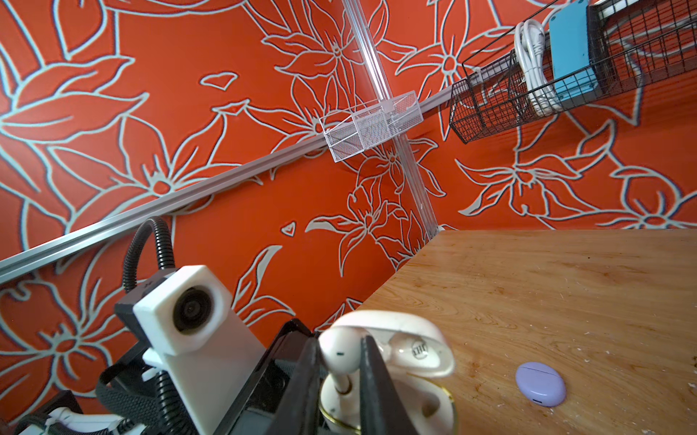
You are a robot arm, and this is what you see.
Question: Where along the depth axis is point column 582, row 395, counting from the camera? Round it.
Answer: Somewhere near 0.29m.

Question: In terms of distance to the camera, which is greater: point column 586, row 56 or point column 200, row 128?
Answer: Point column 200, row 128.

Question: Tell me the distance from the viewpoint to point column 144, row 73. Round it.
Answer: 0.50m, roughly.

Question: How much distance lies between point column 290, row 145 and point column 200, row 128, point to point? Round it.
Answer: 0.21m

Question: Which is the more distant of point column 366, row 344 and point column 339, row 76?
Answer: My answer is point column 339, row 76.

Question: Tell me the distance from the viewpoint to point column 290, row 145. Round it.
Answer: Looks like 0.66m.

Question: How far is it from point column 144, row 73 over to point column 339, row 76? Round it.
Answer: About 0.49m apart.

